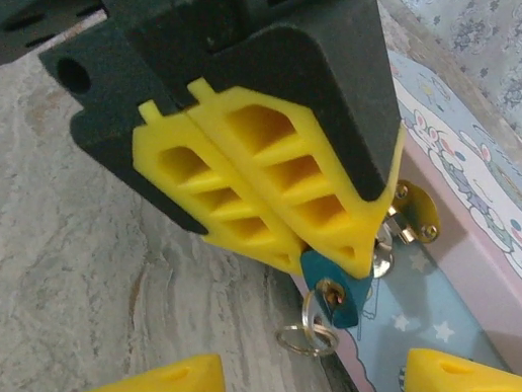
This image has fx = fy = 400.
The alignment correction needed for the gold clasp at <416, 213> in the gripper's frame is 3.2 centimeters to the right and 2.0 centimeters up.
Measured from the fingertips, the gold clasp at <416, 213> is 5.9 centimeters away.
